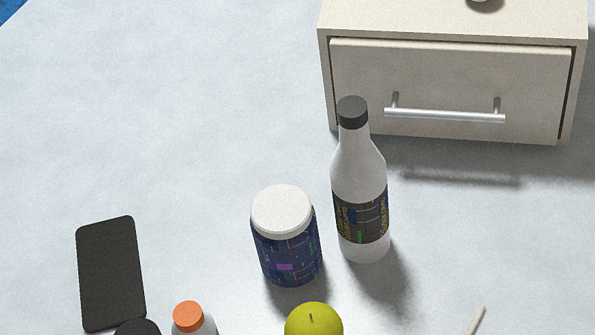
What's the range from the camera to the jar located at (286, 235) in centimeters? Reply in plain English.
Depth: 92.8 cm.
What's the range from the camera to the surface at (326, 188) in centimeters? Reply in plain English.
Depth: 109.1 cm.
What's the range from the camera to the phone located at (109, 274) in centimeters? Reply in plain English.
Depth: 103.8 cm.
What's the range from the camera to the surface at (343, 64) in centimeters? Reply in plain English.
Depth: 103.6 cm.
